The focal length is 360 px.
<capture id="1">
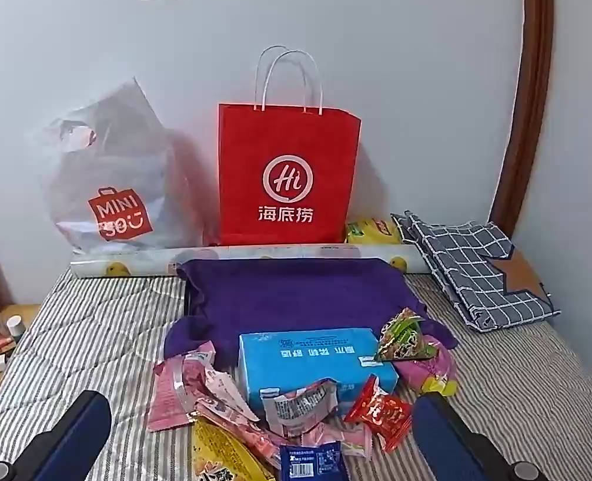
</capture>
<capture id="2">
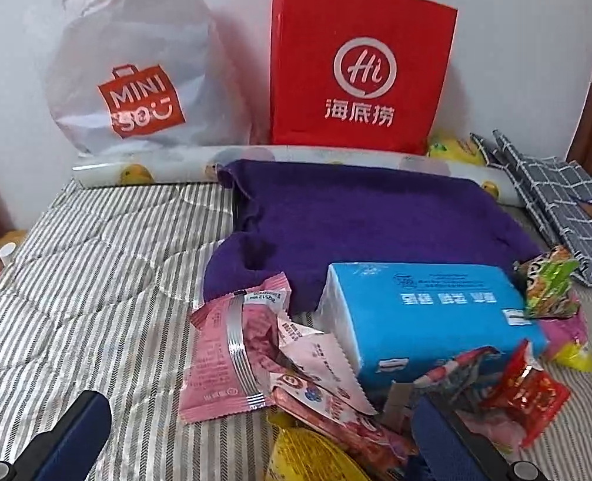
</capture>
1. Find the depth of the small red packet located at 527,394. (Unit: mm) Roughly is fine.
I'd say 187 millimeters.
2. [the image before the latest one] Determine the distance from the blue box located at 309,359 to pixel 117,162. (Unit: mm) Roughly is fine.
The distance is about 386 millimeters.
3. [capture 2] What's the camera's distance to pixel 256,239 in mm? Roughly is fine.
Looks like 316 millimeters.
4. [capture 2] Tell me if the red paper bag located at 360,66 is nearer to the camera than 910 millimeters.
Yes.
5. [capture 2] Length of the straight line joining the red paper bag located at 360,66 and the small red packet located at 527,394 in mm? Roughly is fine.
408 millimeters or so.
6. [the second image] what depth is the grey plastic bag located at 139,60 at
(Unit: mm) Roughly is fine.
Estimated at 344 millimeters.
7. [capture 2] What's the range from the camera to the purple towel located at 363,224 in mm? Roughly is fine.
I'd estimate 390 millimeters.
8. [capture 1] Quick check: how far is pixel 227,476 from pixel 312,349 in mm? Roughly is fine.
Looks like 155 millimeters.
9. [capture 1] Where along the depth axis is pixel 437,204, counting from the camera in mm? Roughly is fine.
It's 808 millimeters away.
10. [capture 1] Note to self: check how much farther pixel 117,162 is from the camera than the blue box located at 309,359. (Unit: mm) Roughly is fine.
Estimated 134 millimeters.
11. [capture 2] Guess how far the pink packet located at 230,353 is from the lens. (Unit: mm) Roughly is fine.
Its depth is about 185 millimeters.
